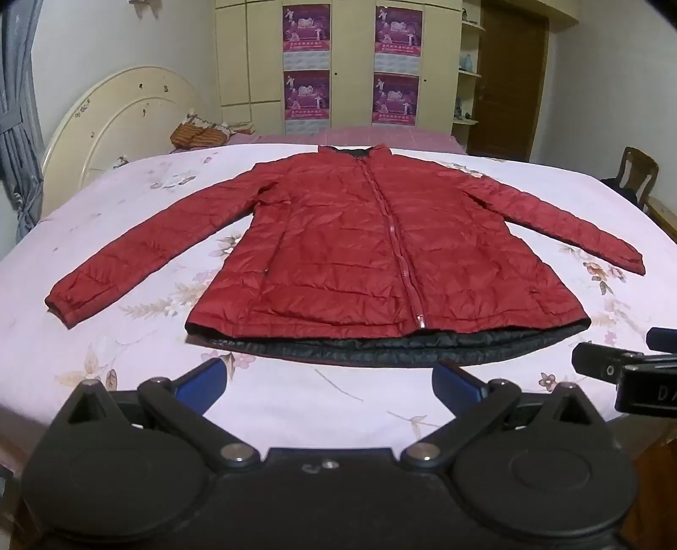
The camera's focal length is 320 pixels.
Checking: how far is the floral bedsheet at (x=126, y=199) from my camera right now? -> approx. 60.1 centimeters
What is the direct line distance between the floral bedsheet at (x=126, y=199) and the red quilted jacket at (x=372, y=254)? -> approx. 59.0 centimeters
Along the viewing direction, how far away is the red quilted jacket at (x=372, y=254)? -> approx. 38.9 centimeters
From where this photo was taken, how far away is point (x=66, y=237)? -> approx. 47.4 centimeters
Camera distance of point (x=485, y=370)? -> approx. 27.1 centimeters
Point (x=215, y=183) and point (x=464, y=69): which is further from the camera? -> point (x=464, y=69)
